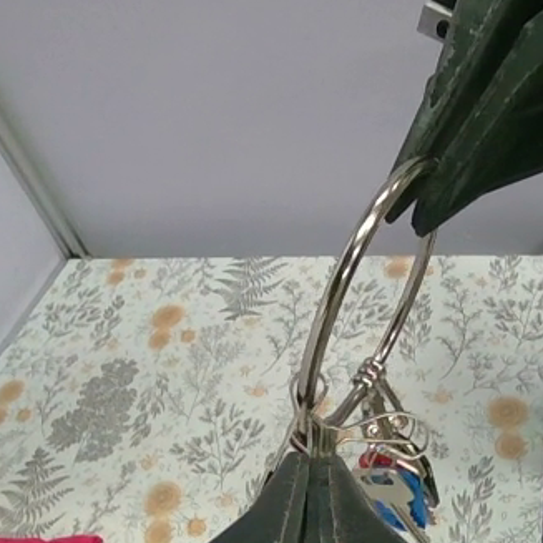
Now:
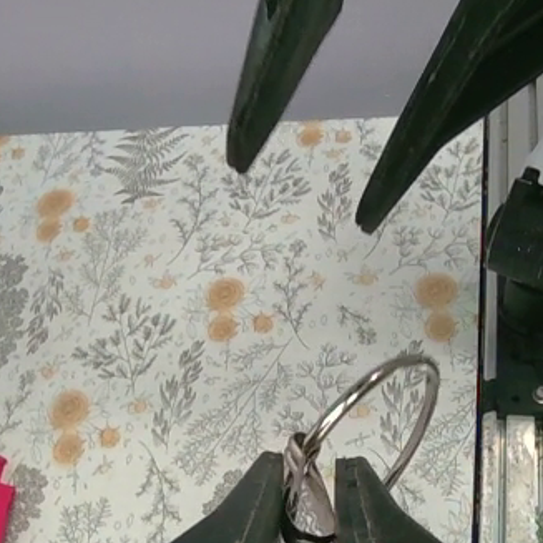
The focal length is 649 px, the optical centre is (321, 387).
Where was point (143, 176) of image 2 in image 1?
[245, 297]
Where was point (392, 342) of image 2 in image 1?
[464, 458]
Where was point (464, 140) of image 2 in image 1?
[537, 277]
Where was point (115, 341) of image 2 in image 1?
[209, 440]
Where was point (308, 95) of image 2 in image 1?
[396, 234]
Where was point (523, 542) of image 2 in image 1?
out of view
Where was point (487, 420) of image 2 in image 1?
out of view
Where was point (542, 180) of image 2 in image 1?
out of view
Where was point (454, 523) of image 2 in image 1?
out of view
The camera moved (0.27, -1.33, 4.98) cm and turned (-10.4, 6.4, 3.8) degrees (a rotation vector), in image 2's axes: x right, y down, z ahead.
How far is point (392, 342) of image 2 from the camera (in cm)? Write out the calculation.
Same point in image 1: (464, 458)
Lens distortion: small
Without the rotation = (464, 458) rotated by (10.4, -6.4, -3.8) degrees = (390, 333)
Shift in y = 333 - 342 = -9 px, too small to triangulate
Depth by eye ~ 57.6 cm
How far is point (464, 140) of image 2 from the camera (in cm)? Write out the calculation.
Same point in image 1: (537, 277)
Lens distortion: small
Without the rotation = (537, 277) rotated by (10.4, -6.4, -3.8) degrees = (456, 144)
Shift in x = 456 - 464 = -8 px, too small to triangulate
Depth by eye ~ 68.2 cm
